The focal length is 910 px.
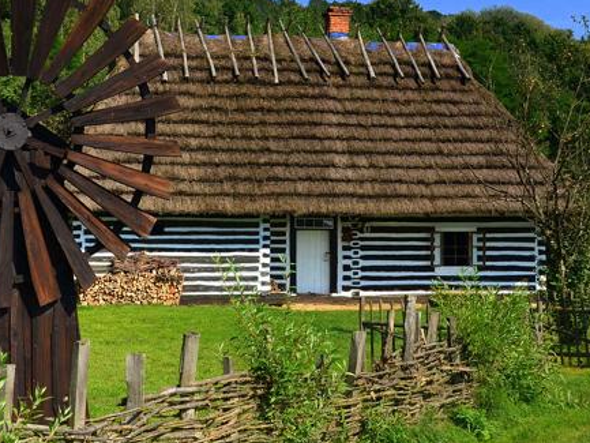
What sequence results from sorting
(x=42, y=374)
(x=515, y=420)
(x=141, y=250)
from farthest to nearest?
(x=141, y=250) > (x=515, y=420) > (x=42, y=374)

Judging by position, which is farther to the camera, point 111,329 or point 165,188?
point 111,329

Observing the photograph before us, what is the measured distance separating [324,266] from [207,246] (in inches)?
120

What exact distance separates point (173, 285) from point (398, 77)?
8592 millimetres

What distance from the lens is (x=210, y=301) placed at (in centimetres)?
2111

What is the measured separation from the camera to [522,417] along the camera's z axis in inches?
410

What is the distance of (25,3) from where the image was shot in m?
8.84

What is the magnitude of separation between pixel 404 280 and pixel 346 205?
2.85 meters

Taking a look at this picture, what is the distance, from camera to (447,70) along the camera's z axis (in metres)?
25.1

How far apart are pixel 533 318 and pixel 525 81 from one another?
696 centimetres

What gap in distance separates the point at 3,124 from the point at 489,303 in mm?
5956

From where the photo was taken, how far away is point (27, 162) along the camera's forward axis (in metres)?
8.71

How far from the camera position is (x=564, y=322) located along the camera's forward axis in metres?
14.2

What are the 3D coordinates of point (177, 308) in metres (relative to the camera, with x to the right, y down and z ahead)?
(-2.52, 1.88, 19.44)

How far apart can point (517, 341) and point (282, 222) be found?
11.5m

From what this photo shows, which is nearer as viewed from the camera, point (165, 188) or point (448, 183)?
point (165, 188)

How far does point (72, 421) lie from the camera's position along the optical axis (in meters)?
6.16

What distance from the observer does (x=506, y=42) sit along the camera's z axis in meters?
51.2

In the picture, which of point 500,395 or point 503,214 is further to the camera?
point 503,214

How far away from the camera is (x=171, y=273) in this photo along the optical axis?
20.5 m

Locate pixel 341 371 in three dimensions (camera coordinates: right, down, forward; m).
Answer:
(0.42, 1.37, 8.38)

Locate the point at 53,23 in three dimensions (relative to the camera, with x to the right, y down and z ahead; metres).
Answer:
(-2.48, -2.03, 9.15)

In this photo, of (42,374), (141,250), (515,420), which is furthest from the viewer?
(141,250)
